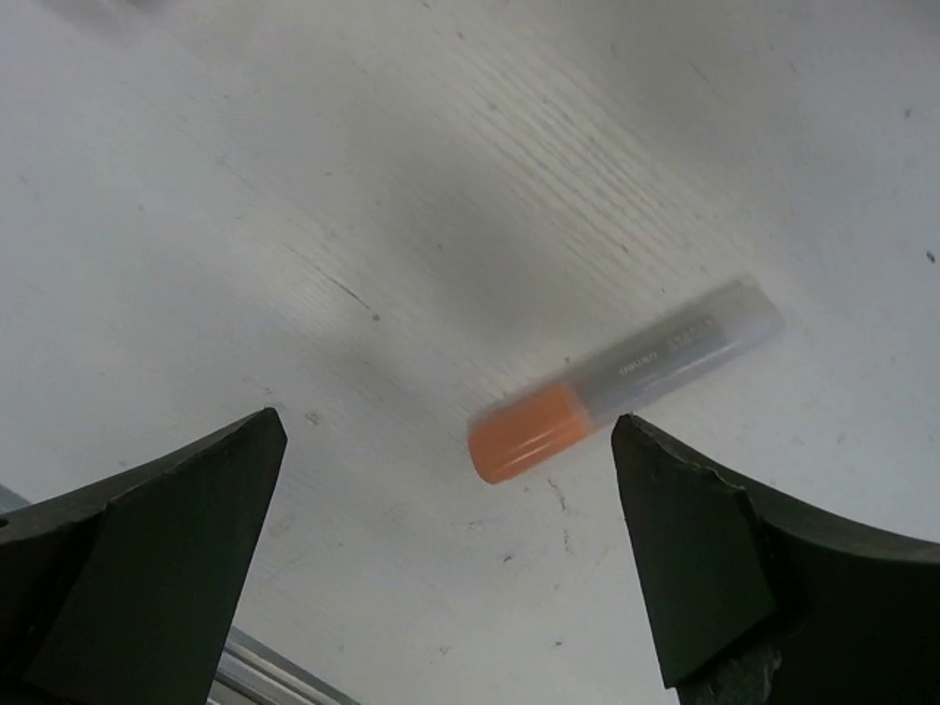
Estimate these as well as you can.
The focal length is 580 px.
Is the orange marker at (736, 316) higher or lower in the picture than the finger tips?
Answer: higher
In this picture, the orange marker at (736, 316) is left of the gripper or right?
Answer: right
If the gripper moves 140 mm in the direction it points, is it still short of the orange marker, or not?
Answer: no
